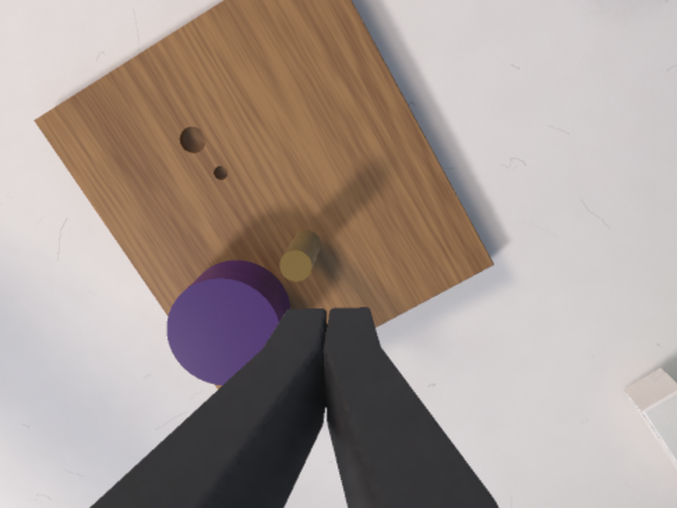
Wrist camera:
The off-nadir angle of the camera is 14°.
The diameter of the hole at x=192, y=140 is 10 mm.
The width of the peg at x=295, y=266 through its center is 11 mm.
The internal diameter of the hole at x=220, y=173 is 5 mm.
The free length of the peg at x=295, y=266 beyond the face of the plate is 33 mm.
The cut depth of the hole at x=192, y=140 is 4 mm.
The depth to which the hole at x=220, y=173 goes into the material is 3 mm.
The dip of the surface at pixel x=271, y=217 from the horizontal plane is 0°.
